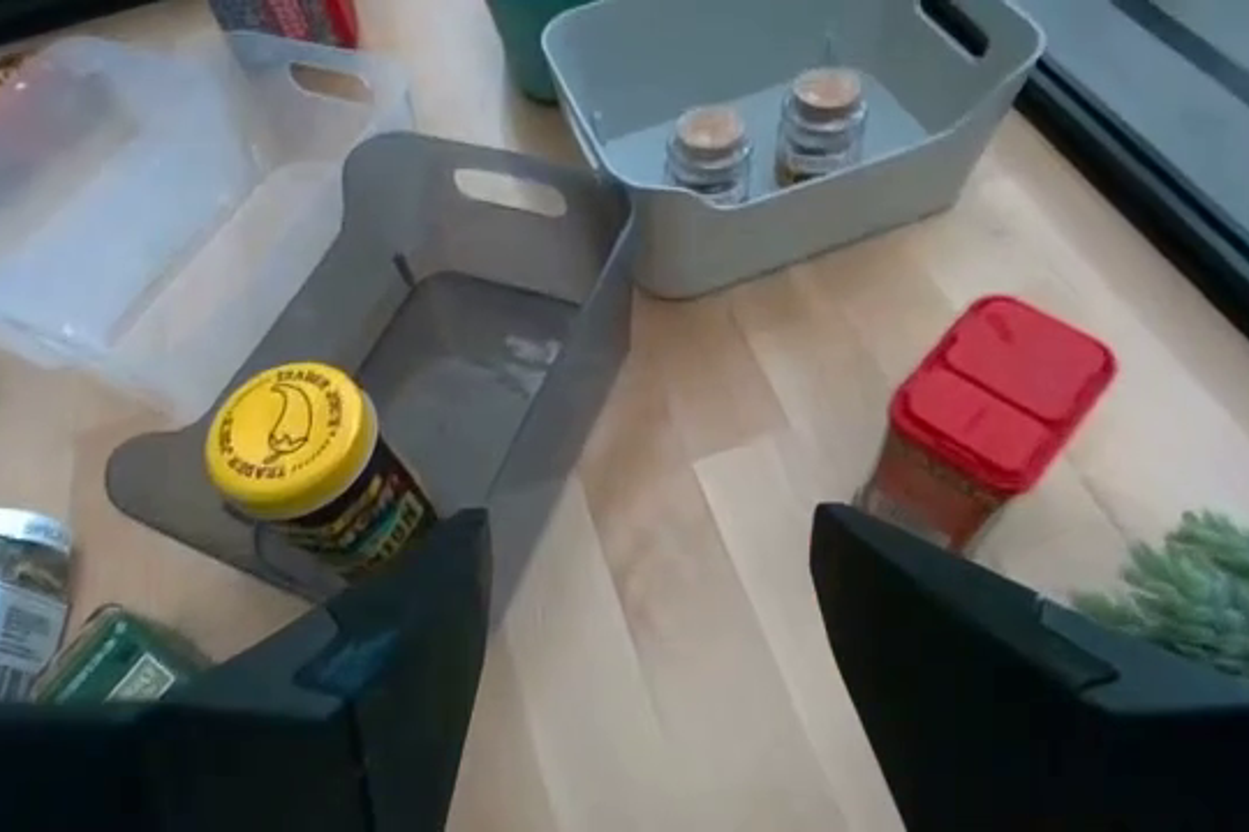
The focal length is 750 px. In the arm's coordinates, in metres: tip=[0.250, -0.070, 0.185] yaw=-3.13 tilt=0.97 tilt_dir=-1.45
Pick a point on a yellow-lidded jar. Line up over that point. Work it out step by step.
Yellow-lidded jar: at (297, 440)
Going straight down, the gripper lands at: (686, 769)
Offset right in the picture ≈ -0.104 m
Offset up in the picture ≈ 0.071 m
Picture right, in the arm's axes = (cos(yaw), sin(yaw)) = (cos(-3.13), sin(-3.13)) = (-1.000, -0.012)
Picture up, in the arm's axes = (-sin(yaw), cos(yaw)) = (0.012, -1.000)
Move = offset right * picture right + offset up * picture up = -0.104 * (-1.000, -0.012) + 0.071 * (0.012, -1.000) = (0.105, -0.070) m
Target = tip + move = (0.250, -0.070) + (0.105, -0.070) = (0.355, -0.140) m
Distance to move = sqrt(0.105^2 + (-0.070)^2) = 0.126 m
Lined up already (within 0.02 m)? 0.126 >= 0.02, so no
